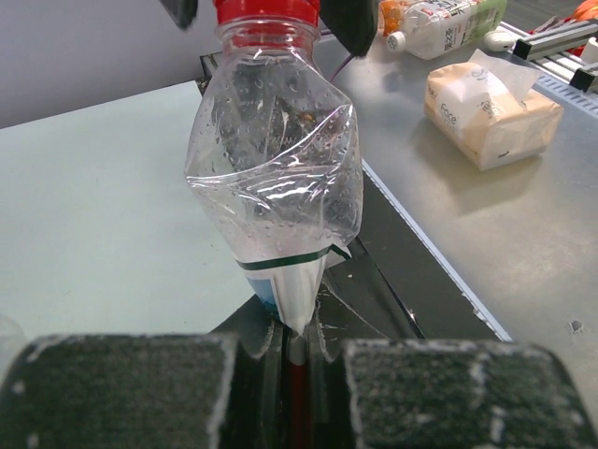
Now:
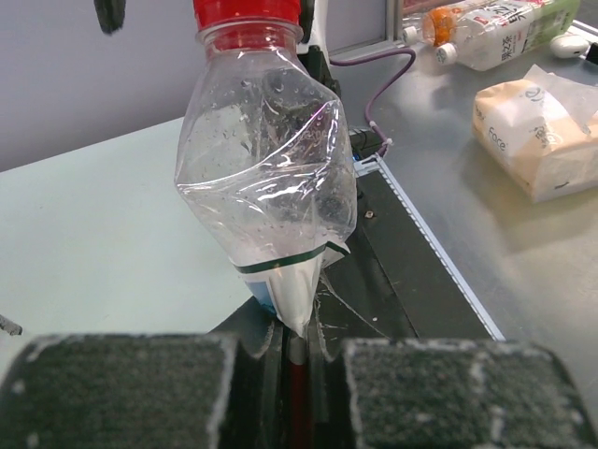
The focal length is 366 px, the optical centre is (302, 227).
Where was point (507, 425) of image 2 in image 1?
on the gripper
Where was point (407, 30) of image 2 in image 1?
hidden
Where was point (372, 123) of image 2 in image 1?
hidden
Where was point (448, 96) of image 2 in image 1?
[399, 81]
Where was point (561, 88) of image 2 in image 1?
[501, 69]
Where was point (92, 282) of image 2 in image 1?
[48, 258]
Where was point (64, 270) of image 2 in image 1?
[13, 249]
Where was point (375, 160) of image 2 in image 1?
hidden
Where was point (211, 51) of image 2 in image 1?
moved
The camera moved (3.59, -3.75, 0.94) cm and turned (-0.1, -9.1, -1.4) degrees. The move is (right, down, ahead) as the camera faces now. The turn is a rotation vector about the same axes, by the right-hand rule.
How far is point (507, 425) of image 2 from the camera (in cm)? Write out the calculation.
Match in image 1: it moves with the camera, so can't triangulate
Estimated depth ≈ 3.0 cm
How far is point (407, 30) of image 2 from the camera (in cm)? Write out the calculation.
Match in image 1: hidden, so can't triangulate
Estimated depth ≈ 65.3 cm
